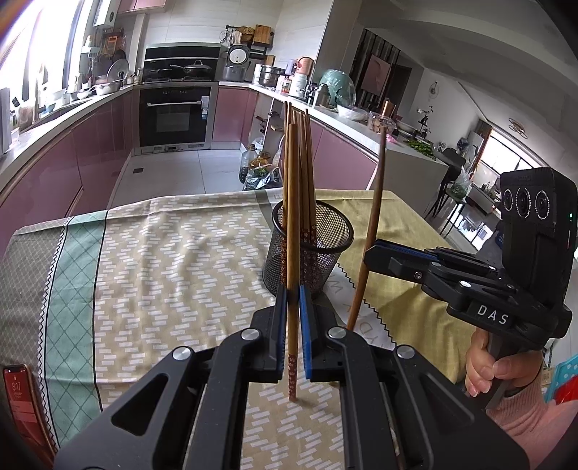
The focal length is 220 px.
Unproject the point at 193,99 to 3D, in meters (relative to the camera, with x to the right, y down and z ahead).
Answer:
(-0.986, -1.355, 1.807)

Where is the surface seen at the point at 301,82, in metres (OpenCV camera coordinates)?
(0.088, -1.258, 1.549)

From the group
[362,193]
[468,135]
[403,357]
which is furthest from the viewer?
[468,135]

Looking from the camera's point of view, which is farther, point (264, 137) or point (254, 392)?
point (264, 137)

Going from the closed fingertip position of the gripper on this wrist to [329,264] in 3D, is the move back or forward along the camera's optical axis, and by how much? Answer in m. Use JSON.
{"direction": "forward", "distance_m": 0.095}

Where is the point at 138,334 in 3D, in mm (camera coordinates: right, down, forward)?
(-159, 105, 174)

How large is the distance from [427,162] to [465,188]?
5.358 ft

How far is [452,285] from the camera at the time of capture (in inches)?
3.92

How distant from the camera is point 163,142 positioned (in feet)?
6.462

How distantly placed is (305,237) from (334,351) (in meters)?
0.182

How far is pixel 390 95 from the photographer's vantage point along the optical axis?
3.514 metres

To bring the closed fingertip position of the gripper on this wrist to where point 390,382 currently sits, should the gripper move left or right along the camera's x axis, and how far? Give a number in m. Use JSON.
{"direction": "right", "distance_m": 0.036}

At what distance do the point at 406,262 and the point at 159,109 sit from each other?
8.061 feet

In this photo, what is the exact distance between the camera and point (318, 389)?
0.184 metres

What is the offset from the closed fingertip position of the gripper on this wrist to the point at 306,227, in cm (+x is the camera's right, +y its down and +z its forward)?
(1.7, -4.1, 11.8)

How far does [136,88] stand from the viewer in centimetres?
140.8

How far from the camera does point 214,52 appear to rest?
1806 mm

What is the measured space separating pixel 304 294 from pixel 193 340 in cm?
15.6

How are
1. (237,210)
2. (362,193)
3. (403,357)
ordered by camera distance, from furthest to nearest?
(362,193) > (237,210) > (403,357)

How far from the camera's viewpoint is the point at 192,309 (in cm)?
22.0

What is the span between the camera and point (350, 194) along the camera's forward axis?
516mm

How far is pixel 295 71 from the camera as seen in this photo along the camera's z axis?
156.0 cm

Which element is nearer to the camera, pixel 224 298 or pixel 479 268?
pixel 479 268

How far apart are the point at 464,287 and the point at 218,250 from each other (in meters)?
0.281

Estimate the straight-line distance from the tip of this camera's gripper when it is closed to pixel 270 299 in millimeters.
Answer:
137

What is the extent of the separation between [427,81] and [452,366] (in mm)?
5441

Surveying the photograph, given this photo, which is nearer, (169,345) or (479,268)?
(479,268)
